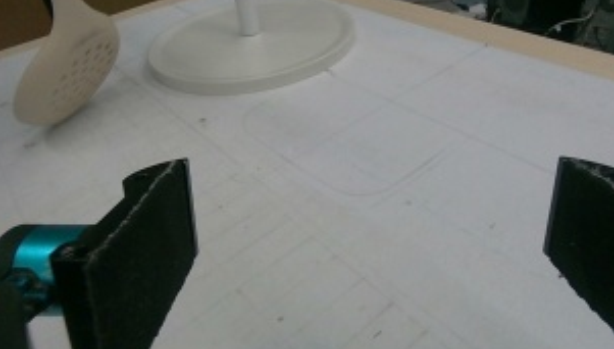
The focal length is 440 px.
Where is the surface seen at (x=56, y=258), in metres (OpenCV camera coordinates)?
(-0.038, 0.013, 0.068)

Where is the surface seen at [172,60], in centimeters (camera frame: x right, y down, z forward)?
(-12.7, -10.8, 41.9)

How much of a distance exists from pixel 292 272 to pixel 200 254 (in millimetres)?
53

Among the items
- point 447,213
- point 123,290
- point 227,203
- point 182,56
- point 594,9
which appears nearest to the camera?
point 123,290

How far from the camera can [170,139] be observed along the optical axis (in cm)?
33.6

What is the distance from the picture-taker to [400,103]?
33.5 cm

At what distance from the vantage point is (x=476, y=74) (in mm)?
356

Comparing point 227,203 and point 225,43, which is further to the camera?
point 225,43

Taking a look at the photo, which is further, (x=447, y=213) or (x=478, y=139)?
(x=478, y=139)

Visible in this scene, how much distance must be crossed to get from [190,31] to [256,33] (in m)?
0.077

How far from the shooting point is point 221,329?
8.03 inches

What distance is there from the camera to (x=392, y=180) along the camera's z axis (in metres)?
0.268

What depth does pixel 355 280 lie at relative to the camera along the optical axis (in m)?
0.215

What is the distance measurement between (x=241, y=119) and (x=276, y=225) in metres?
0.123

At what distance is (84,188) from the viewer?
0.301 m

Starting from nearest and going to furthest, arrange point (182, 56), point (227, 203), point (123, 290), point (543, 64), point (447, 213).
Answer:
point (123, 290) < point (447, 213) < point (227, 203) < point (543, 64) < point (182, 56)

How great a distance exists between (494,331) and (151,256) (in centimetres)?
15.6

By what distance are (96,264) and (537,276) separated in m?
0.195

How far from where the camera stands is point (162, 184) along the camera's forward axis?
0.299 ft

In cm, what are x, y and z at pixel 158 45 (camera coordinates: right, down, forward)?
(-15.0, -13.0, 45.0)

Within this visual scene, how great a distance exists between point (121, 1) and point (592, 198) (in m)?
1.852

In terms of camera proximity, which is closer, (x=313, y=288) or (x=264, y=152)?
(x=313, y=288)

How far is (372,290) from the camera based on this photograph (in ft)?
0.687
